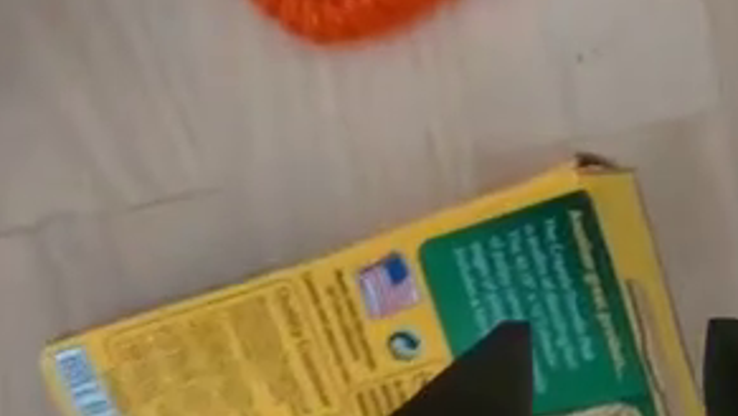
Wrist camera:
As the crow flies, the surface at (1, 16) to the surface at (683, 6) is 125 millimetres.
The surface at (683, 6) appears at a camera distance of 145 millimetres.
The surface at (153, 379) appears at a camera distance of 158 millimetres.
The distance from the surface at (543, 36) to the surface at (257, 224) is 64 millimetres.
